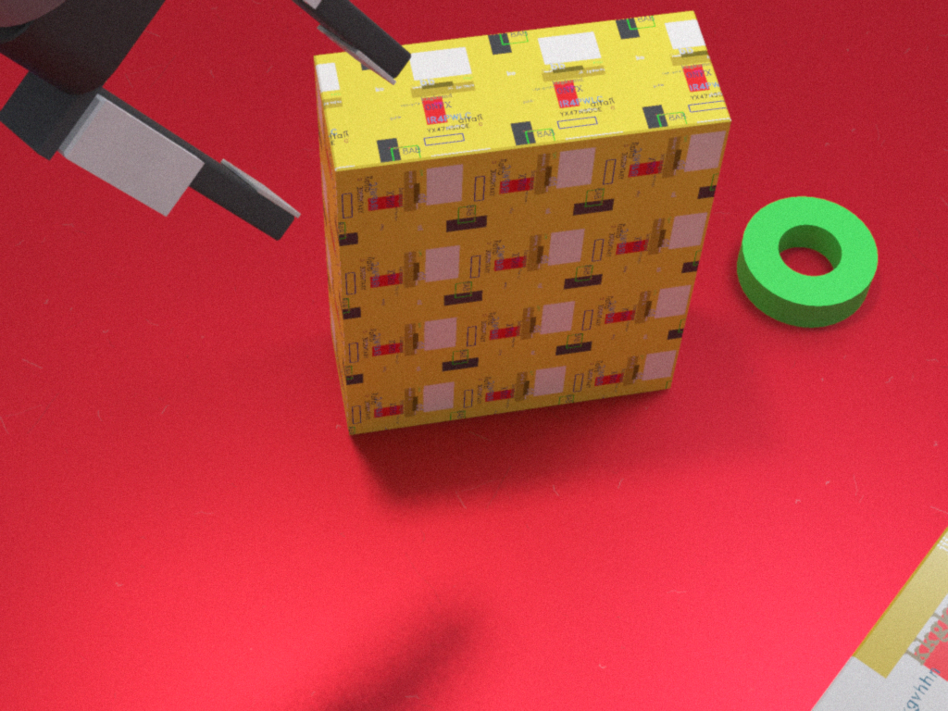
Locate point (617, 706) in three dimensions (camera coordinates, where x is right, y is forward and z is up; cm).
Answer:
(6.2, 79.9, -15.3)

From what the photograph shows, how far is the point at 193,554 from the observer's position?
2.732 ft

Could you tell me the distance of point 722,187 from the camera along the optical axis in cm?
95.8

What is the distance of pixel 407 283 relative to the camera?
0.773 m

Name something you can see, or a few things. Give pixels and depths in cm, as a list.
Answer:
- box (516, 217): 74.8 cm

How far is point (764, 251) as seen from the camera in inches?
35.92

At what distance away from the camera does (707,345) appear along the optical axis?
90.3 cm

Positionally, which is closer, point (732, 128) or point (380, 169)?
point (380, 169)

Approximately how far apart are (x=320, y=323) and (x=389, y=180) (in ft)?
0.666

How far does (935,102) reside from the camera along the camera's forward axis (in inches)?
39.15

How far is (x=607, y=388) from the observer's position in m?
0.877

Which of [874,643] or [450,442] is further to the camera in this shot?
[450,442]

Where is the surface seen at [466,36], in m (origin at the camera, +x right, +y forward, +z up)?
(-0.004, 1.010, 0.176)

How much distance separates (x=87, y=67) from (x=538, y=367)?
375 mm

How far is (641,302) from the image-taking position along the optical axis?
2.687 feet

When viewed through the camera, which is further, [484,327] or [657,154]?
[484,327]

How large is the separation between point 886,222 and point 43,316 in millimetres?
431

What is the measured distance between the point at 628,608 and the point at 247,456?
19.2 cm
